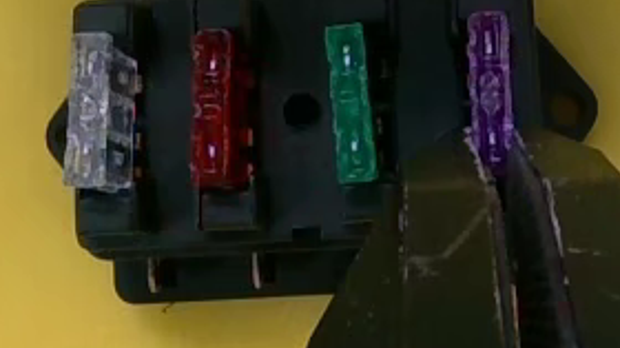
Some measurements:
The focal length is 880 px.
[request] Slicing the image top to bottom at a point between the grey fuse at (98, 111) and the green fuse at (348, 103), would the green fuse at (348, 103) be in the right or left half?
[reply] right
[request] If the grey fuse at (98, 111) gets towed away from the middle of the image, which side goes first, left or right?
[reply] left
